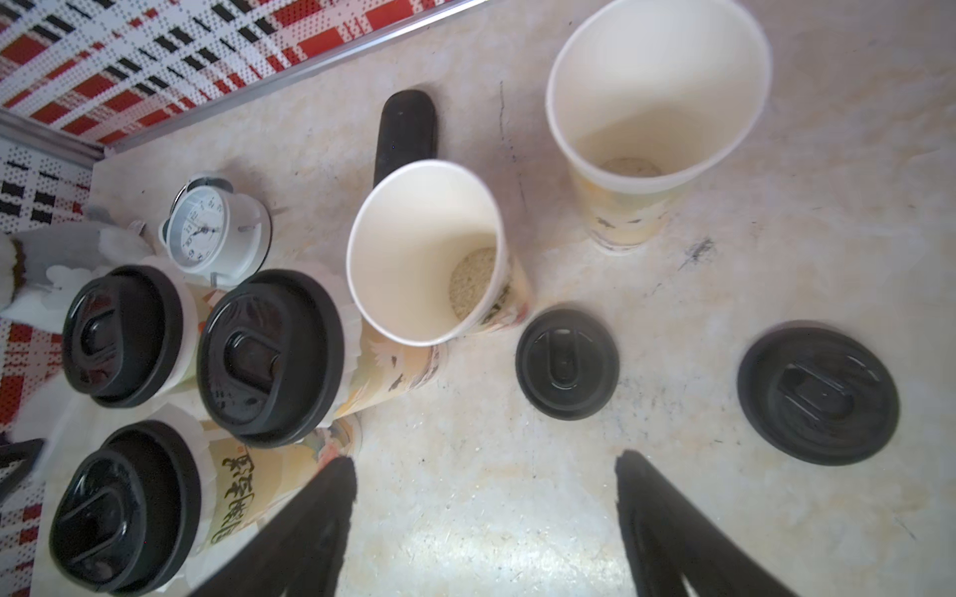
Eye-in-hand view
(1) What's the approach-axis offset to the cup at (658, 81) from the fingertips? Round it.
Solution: ~14 centimetres.
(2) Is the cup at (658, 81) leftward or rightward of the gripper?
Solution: Right.
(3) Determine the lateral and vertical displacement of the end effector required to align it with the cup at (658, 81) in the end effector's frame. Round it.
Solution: Right by 9 centimetres; up by 10 centimetres.
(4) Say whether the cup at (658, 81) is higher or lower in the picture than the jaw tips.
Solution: Higher.
